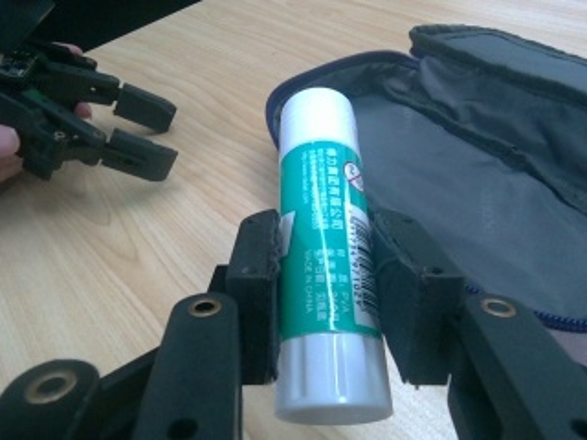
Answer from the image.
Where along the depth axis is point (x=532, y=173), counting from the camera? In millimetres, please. Approximately 221 mm.
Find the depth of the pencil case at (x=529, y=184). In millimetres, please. It's roughly 217 mm from the lens.
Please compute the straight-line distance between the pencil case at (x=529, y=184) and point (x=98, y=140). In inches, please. Roughly 9.4 in.
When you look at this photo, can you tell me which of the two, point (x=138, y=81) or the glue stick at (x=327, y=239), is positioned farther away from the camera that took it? Point (x=138, y=81) sits farther back.
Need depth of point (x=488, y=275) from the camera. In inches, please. Point (x=488, y=275) sits about 7.2 in away.
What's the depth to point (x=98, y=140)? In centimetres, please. 22.0 cm.
